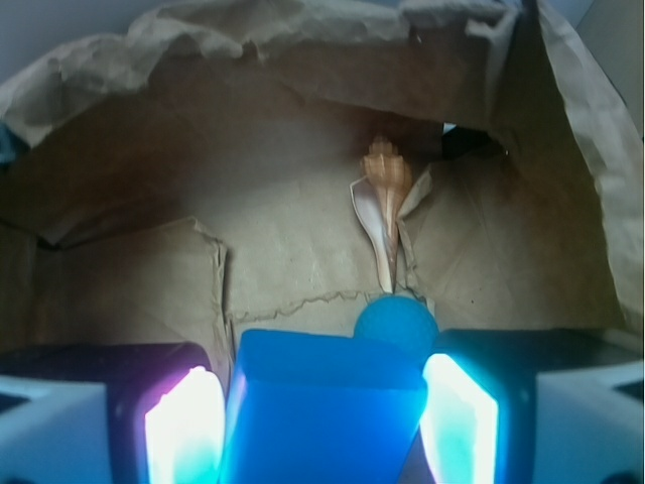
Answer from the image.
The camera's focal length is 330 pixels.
Input: Give the depth of the point at (484,57) relative to the camera. Report lengths in cm. Reply in plain English.
Output: The scene depth at the point at (484,57) is 12.9 cm.
Input: Quick sanity check: the point at (609,320) more than 20 cm out from the camera? Write 1 for yes and 0 for no.
Output: 0
Input: Let me know the depth of the point at (226,271). Report lengths in cm. Reply in plain English.
Output: The point at (226,271) appears at a camera distance of 18.4 cm.
Input: How far does the point at (430,152) lie from the point of view of this shot in cm? Reply in plain English.
Output: The estimated depth of the point at (430,152) from the camera is 19.4 cm.
Input: dist the point at (173,177) to the point at (609,320) in cm? Reply in plain English.
Output: The actual distance between the point at (173,177) and the point at (609,320) is close to 21.5 cm.
Input: Estimate how far the point at (314,307) lies from the point at (484,57) in the physical scene. Report lengths in cm. Reply in plain English.
Output: Measured point to point, the point at (484,57) and the point at (314,307) are 13.9 cm apart.
Input: Estimate how far from the lens the point at (314,307) is. Report lengths in cm. Reply in plain English.
Output: Measured from the camera, the point at (314,307) is 18.1 cm away.
